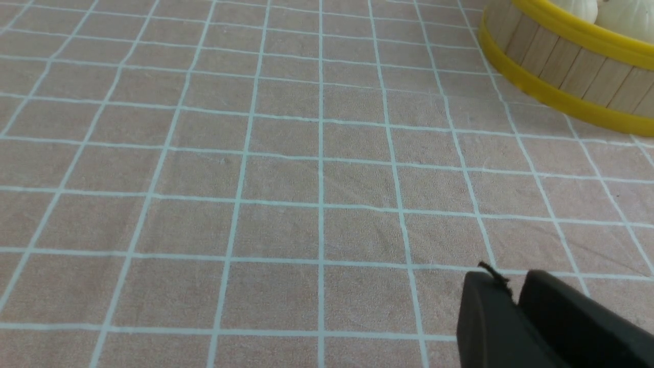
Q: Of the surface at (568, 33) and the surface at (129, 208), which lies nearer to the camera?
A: the surface at (129, 208)
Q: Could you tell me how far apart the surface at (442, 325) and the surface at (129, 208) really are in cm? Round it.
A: 17 cm
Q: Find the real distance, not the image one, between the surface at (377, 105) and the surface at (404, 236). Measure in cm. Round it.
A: 12 cm
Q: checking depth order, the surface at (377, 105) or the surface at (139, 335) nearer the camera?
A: the surface at (139, 335)
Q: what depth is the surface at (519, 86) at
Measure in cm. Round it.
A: 38 cm
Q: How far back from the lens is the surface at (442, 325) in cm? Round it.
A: 22 cm
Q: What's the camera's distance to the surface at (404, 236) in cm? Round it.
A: 26 cm
